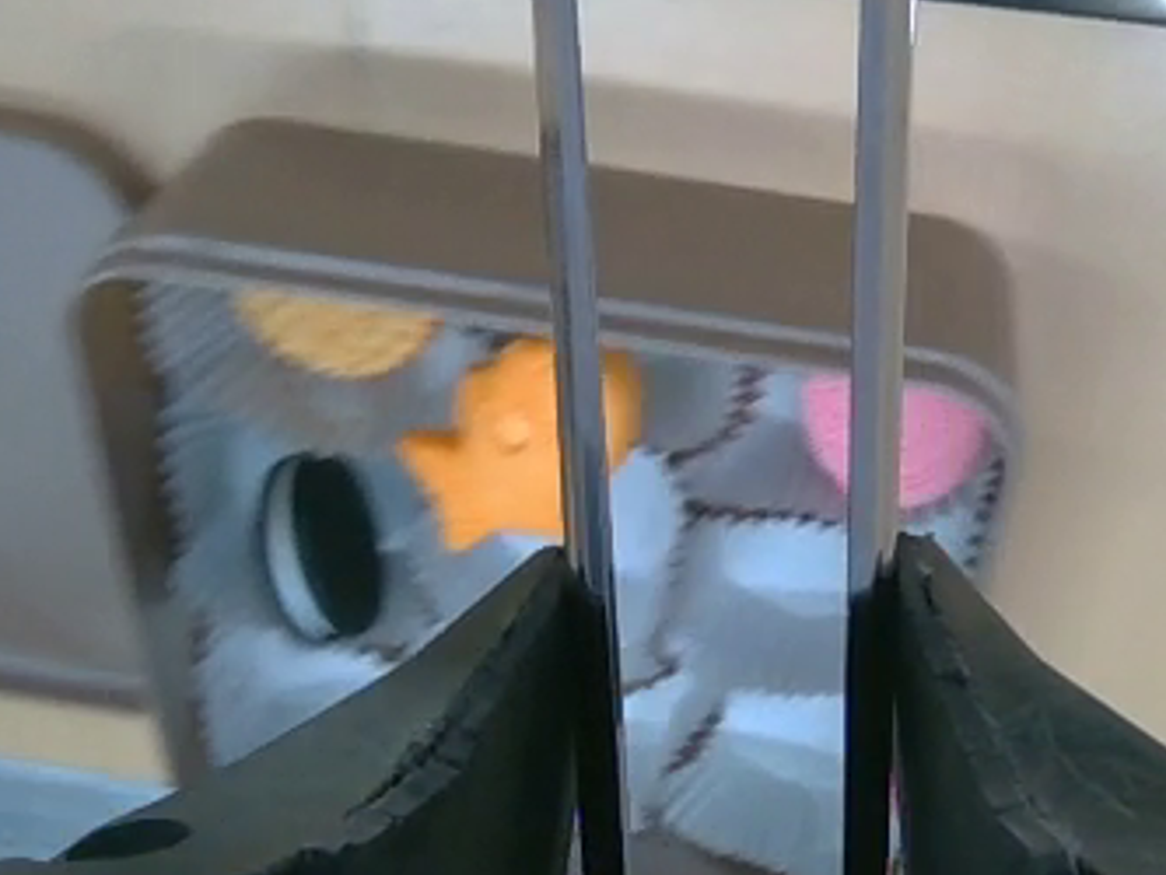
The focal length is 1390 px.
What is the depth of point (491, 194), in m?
0.28
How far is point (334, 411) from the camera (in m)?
0.31
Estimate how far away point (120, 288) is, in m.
0.27
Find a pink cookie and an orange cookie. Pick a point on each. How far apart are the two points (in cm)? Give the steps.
Pink cookie: at (940, 435), depth ≈ 28.9 cm
Orange cookie: at (334, 337), depth ≈ 30.9 cm
Difference across the image ≈ 13.5 cm
Depth difference = 30.9 − 28.9 = 2.0 cm
Total distance = √(difference across the image² + depth difference²) = √(13.5² + 2.0²) = 13.6 cm
